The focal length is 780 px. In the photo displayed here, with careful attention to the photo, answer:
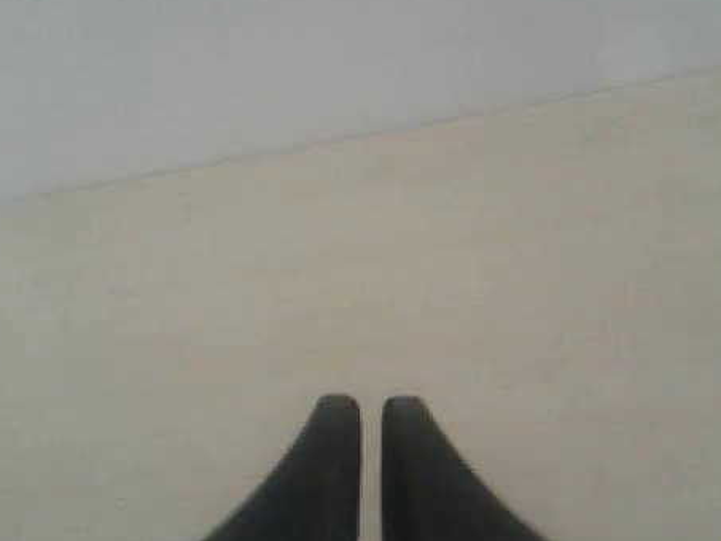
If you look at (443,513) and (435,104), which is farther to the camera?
(435,104)

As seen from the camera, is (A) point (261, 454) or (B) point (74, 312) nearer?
(A) point (261, 454)

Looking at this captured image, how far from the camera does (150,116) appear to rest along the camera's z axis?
0.674m

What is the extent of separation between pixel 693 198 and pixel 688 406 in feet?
0.593

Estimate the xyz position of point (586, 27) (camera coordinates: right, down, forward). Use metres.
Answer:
(0.177, -0.190, 0.612)

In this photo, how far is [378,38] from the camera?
0.625 meters

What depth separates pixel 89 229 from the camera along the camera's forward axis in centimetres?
64.8

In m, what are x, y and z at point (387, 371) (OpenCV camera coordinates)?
(0.014, 0.053, 0.408)

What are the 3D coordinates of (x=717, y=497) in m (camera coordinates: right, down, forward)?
(0.137, 0.087, 0.300)

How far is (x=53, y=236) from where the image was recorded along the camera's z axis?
65.3cm

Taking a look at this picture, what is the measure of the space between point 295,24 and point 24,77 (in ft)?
0.755

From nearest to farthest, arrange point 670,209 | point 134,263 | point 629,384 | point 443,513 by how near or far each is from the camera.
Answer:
1. point 443,513
2. point 629,384
3. point 670,209
4. point 134,263

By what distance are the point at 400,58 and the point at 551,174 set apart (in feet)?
0.562

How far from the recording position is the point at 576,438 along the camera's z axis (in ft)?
1.117

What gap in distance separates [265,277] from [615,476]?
0.271m

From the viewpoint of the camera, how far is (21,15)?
62.5 cm

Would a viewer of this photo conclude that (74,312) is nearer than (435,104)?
Yes

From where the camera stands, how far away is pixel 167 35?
2.068 feet

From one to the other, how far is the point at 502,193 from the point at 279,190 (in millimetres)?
186

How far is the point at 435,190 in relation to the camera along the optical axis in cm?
56.4

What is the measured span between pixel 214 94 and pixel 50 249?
182 millimetres

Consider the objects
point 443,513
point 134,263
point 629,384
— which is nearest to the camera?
point 443,513

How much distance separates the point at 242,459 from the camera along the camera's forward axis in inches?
14.95
